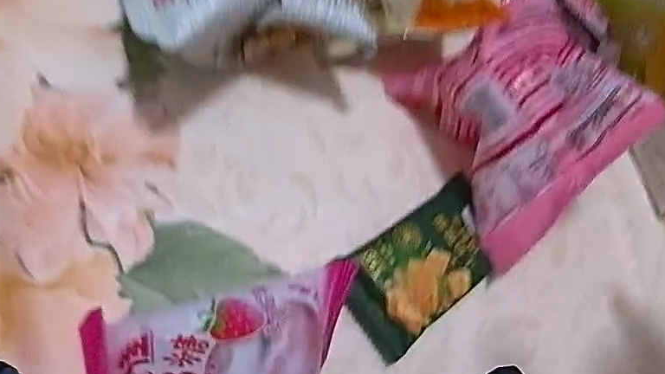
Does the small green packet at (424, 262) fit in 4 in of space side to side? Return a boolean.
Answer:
True
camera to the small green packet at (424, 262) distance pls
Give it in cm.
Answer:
23.8 cm.
